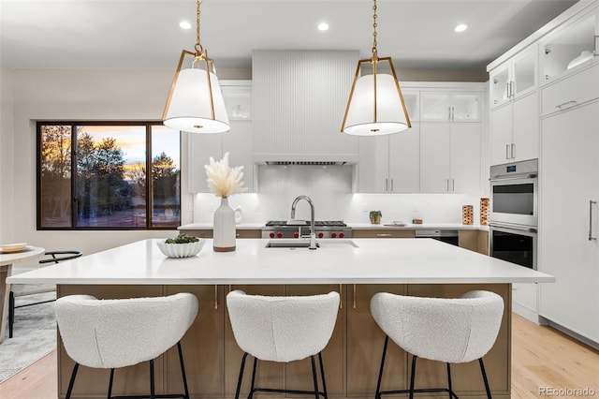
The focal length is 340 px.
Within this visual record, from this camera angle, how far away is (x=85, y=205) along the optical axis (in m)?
4.77

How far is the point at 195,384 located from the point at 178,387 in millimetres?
91

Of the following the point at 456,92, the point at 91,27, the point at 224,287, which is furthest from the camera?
the point at 456,92

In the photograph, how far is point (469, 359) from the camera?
55.1 inches

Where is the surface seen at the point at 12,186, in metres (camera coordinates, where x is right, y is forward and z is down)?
(-3.91, 4.63, -0.17)

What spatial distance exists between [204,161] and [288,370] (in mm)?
3059

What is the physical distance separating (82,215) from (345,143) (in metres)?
3.76

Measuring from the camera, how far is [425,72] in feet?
15.2

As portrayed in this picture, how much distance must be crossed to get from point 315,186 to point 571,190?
2.74 m

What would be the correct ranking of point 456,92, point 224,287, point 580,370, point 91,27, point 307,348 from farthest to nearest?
point 456,92 → point 91,27 → point 580,370 → point 224,287 → point 307,348

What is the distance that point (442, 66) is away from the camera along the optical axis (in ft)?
14.9

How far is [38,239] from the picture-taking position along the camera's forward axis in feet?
15.4

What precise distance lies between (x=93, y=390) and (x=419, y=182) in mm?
3899

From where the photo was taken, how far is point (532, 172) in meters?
3.22

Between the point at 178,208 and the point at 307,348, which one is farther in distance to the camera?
the point at 178,208

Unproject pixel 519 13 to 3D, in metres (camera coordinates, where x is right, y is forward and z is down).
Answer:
(2.12, 3.26, -1.78)

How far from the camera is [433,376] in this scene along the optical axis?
1.88 metres

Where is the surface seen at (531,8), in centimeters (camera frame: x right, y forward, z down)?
(217, 318, -178)

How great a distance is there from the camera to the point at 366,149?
4215 millimetres

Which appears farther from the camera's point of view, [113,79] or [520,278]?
[113,79]

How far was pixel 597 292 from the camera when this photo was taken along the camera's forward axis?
254cm

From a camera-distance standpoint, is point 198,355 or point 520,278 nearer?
point 520,278

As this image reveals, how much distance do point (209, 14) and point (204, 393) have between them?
3.18m
